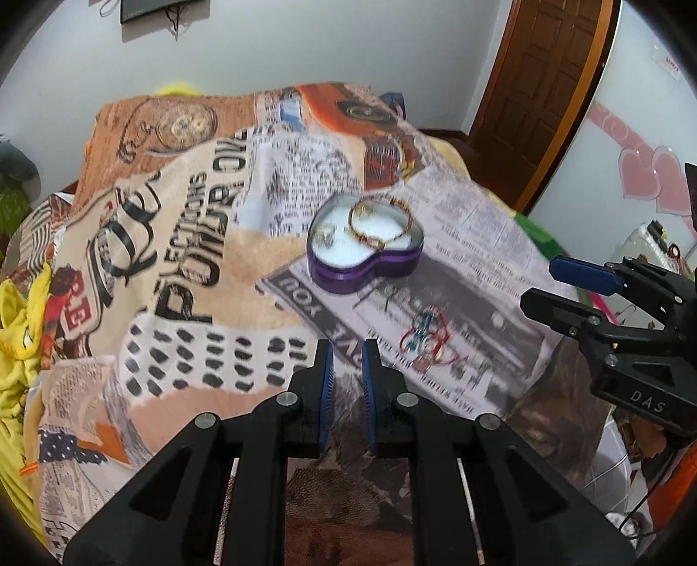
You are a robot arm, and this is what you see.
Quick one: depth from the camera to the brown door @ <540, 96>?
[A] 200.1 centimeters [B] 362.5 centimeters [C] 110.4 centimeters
C
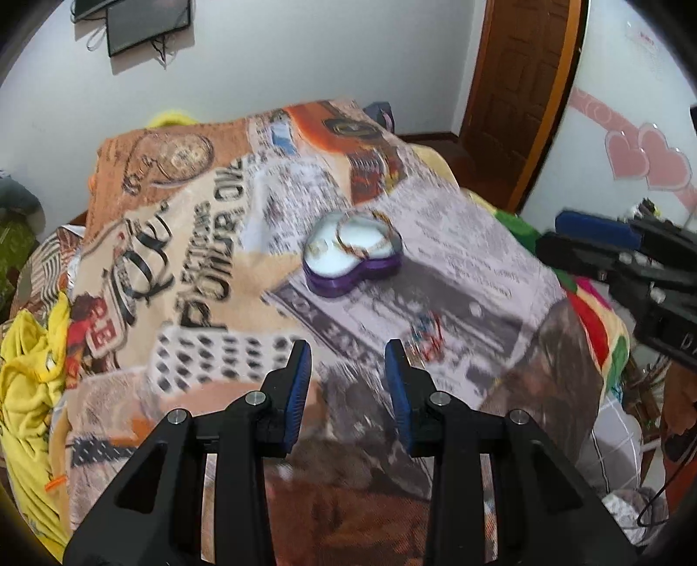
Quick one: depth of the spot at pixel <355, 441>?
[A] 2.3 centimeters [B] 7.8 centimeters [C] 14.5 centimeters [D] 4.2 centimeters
C
